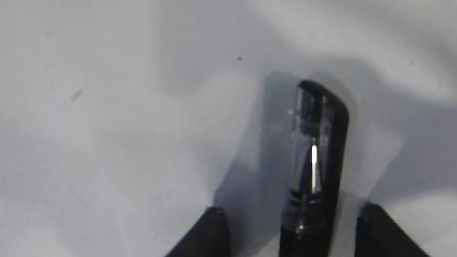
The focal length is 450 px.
[INFO] the black cap near (311, 170) gripper-relative location: right 0.2 inches, then up 0.7 inches, then back 0.2 inches
